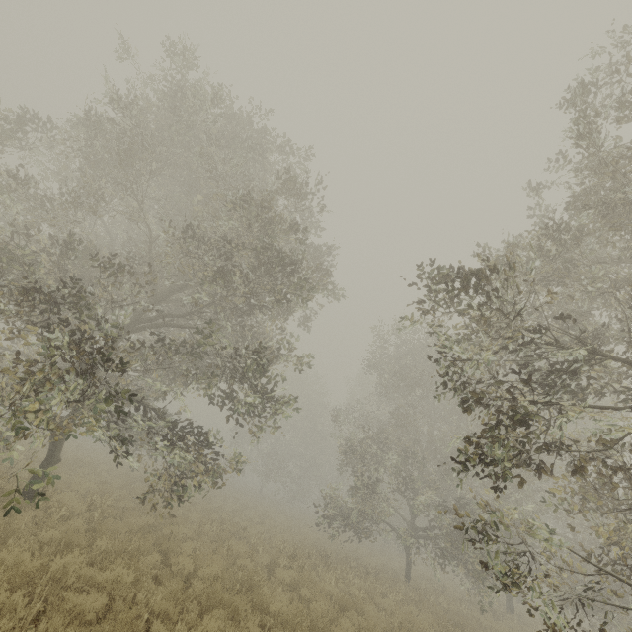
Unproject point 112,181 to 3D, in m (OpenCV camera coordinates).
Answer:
(-8.27, -5.47, 12.81)

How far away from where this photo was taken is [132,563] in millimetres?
6078

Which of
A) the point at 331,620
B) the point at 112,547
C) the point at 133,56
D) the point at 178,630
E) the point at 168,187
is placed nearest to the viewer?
the point at 178,630

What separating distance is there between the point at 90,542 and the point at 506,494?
60.1ft

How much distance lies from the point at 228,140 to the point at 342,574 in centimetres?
1743

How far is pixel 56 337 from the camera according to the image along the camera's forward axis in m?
6.57

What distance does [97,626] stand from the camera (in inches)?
180

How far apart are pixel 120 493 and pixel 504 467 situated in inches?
576

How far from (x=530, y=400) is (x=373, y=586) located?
11399 millimetres

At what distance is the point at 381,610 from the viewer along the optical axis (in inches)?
429

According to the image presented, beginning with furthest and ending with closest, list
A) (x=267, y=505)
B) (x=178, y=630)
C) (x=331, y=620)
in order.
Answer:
(x=267, y=505), (x=331, y=620), (x=178, y=630)

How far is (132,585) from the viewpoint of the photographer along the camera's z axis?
20.9 ft

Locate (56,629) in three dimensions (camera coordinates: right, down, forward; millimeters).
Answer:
(-3586, 4337, 4371)

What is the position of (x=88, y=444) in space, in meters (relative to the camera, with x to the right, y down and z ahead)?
(-19.28, 10.92, 26.77)

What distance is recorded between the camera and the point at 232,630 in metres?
5.92

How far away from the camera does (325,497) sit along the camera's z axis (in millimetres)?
16531

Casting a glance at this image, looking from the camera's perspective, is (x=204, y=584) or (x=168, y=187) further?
(x=168, y=187)

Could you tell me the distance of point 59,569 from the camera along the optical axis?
5.63 m

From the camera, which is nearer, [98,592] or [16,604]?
[16,604]

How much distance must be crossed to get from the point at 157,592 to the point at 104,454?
72.3ft

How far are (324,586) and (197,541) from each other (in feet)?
14.8

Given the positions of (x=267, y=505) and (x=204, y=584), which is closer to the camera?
(x=204, y=584)

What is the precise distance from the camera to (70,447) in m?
21.2
